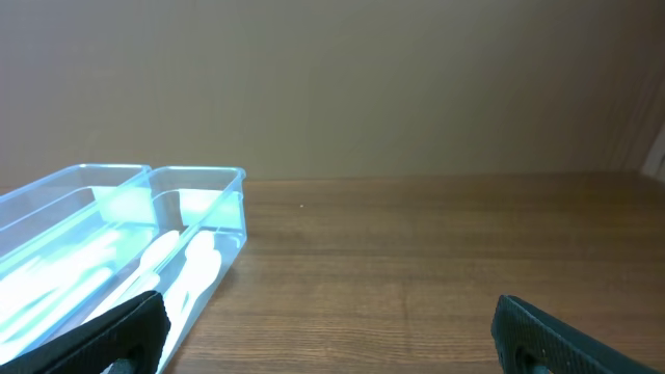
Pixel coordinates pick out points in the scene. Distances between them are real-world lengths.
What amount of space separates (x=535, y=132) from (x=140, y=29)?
0.68m

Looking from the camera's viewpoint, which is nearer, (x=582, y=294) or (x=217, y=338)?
(x=217, y=338)

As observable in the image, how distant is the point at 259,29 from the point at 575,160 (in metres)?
0.60

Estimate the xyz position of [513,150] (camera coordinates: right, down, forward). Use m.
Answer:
(0.332, -0.064, 0.604)

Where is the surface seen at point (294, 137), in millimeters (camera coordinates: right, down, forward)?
(-62, -86, 602)

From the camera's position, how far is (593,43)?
52.2 cm

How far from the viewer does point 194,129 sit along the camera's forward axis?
1.962ft

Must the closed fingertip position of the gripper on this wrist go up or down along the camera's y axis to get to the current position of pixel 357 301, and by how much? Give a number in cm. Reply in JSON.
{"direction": "down", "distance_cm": 8.5}

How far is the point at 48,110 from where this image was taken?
1.928ft

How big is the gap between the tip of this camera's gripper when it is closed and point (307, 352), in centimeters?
22.9

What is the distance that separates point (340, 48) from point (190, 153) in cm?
32.7

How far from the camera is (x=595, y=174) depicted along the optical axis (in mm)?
610

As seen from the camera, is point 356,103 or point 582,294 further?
point 356,103

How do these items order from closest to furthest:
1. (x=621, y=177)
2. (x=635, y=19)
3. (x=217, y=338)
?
(x=217, y=338), (x=635, y=19), (x=621, y=177)

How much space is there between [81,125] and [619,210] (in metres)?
0.89

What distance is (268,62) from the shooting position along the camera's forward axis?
0.54 meters

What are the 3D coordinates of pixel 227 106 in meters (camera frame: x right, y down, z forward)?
(-0.176, -0.136, 0.578)

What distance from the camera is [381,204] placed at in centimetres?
53.6

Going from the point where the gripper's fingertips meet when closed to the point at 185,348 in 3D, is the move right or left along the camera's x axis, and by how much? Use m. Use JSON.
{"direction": "left", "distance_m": 0.129}

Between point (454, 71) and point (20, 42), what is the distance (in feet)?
2.30

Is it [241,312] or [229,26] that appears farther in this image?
[229,26]

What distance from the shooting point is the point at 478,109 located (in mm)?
573

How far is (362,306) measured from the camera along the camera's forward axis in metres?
0.34

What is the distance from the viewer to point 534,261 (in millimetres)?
394

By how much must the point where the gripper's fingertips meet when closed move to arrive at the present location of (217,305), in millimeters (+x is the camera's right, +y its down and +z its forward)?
(-116, 90, 253)

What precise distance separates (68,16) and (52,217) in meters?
0.32

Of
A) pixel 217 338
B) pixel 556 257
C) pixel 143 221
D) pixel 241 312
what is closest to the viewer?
pixel 217 338
